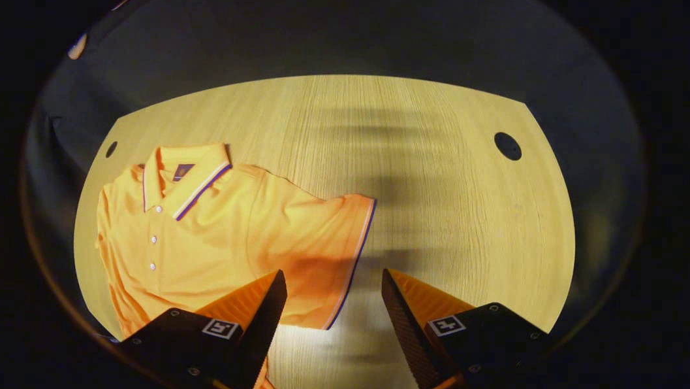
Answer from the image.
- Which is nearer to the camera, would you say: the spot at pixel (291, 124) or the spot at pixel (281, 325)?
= spot at pixel (281, 325)
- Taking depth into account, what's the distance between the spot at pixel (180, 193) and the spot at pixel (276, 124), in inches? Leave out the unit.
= 6.3
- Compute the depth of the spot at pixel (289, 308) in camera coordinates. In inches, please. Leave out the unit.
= 6.2
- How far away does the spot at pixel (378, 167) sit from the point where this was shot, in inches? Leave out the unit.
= 8.4
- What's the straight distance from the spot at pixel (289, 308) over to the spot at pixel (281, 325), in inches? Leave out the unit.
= 1.0
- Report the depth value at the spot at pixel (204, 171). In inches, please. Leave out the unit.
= 8.1
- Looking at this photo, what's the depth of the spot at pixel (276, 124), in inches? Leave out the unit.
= 9.7
